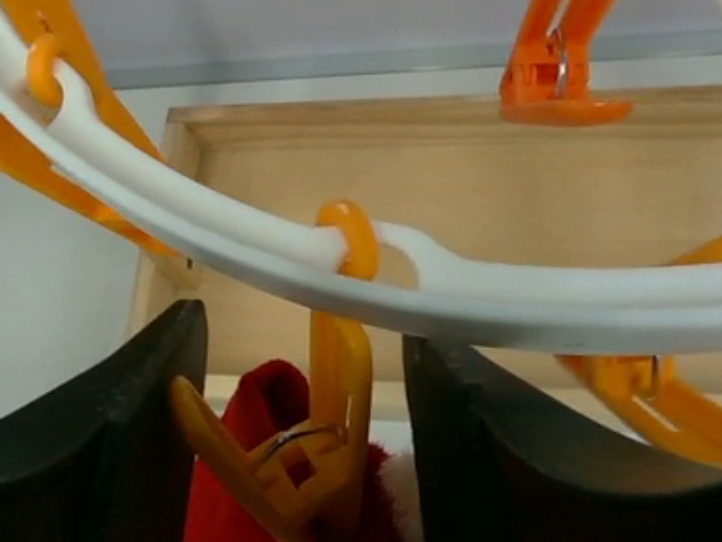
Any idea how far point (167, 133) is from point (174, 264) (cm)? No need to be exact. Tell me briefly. 11 cm
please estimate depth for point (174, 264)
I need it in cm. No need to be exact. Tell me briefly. Estimated at 54 cm.
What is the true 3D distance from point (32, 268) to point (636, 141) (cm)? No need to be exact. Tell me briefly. Close to 50 cm.
